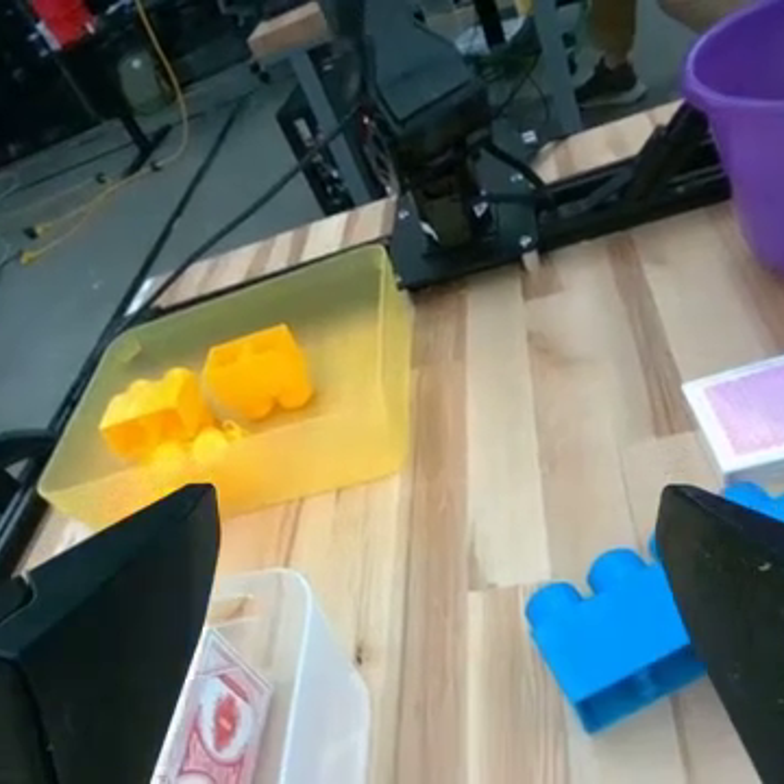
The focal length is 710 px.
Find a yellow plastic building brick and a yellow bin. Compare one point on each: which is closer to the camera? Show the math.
Yellow plastic building brick: pixel (258, 369), depth ≈ 51.1 cm
Yellow bin: pixel (329, 445), depth ≈ 43.0 cm
Compare the depths: 43.0 < 51.1
Closer to the camera: yellow bin
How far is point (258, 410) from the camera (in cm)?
53.4
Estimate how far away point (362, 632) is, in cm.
37.4
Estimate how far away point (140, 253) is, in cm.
334.4
